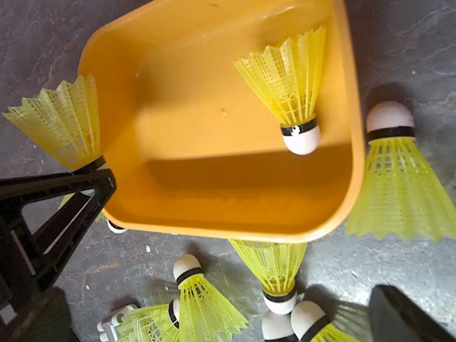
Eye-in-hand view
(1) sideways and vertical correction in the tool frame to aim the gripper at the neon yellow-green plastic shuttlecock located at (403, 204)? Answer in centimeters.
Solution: right: 9.9 cm; down: 2.2 cm
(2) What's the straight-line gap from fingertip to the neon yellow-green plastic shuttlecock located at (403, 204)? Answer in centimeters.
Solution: 12.5 cm
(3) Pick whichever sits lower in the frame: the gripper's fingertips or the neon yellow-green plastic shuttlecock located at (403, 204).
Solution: the gripper's fingertips
